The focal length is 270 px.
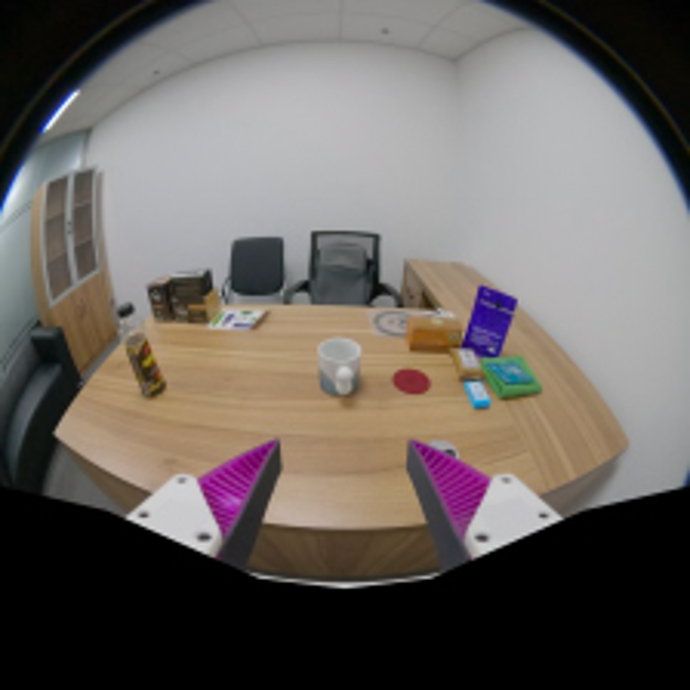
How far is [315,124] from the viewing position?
1.36 m

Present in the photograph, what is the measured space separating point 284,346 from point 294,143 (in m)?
1.55

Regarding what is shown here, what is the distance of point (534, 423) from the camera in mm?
493

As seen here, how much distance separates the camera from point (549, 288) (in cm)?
89.0

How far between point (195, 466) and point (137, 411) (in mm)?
238

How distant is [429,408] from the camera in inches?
21.61

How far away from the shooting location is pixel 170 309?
0.80 m

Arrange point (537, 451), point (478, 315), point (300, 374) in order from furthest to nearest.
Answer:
point (478, 315), point (300, 374), point (537, 451)

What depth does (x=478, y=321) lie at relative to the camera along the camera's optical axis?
2.307ft

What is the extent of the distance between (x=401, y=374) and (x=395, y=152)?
1.63 meters

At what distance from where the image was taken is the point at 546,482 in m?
0.36

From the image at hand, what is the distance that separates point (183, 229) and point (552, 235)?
2.36 metres

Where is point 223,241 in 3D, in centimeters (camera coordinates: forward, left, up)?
(175.4, 91.9, 75.8)

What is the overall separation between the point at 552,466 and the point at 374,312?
73.7cm

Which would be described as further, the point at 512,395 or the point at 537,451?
the point at 512,395

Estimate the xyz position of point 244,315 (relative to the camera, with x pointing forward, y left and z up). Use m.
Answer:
(0.868, 0.346, 0.094)

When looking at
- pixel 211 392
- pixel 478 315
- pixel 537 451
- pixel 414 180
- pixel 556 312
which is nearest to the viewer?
pixel 537 451

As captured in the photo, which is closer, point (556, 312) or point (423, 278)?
point (556, 312)

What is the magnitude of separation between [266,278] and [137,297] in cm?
145.2

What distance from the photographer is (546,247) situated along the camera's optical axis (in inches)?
34.27

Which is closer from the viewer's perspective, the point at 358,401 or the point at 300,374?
the point at 358,401

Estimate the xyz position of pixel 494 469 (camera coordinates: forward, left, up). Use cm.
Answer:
(40.5, -27.5, -23.5)

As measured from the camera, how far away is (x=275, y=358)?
2.218 feet
